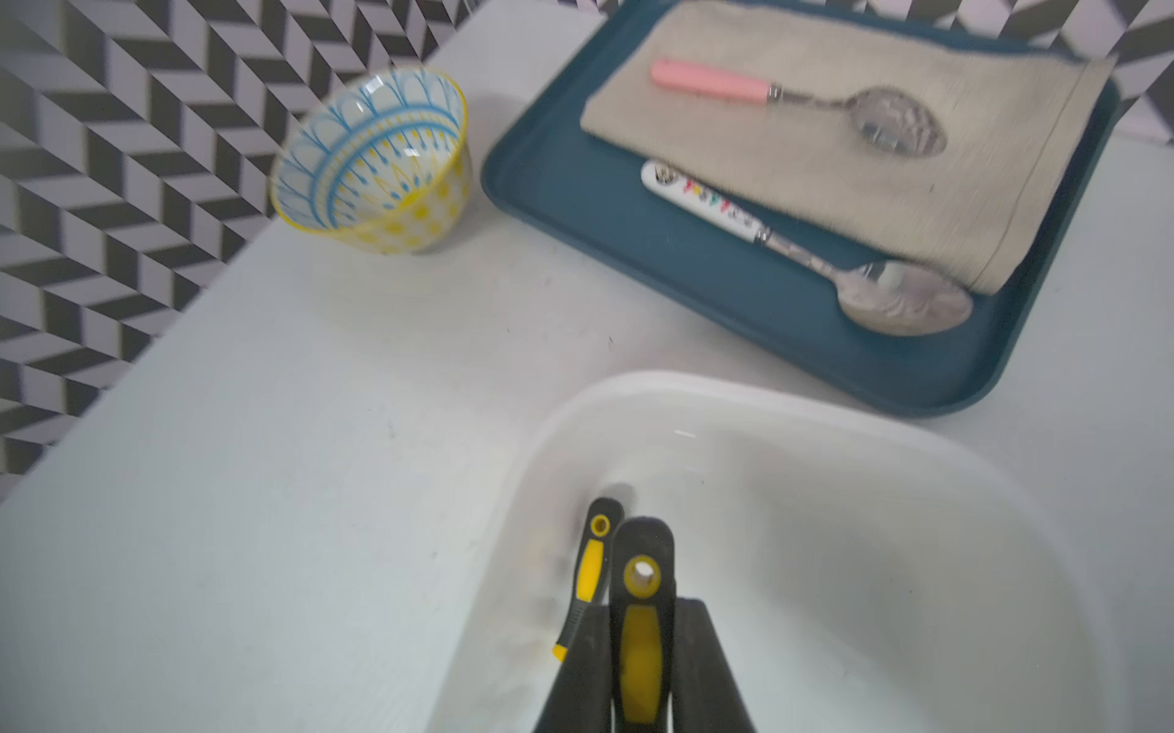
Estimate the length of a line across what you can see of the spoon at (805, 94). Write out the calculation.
True size ≈ 14.4 cm
Edge pixels: (694, 63), (945, 135)
Apparent size = √((945 − 694)² + (135 − 63)²) = 261 px
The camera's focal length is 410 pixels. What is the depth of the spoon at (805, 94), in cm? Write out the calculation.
Depth = focal length × true size ÷ apparent size = 410 × 14.4 ÷ 261 = 22.6 cm
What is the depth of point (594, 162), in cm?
27.0
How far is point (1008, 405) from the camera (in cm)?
17.9
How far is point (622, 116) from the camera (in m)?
0.264
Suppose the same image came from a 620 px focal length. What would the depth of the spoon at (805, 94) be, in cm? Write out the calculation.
Depth = focal length × true size ÷ apparent size = 620 × 14.4 ÷ 261 = 34.2 cm
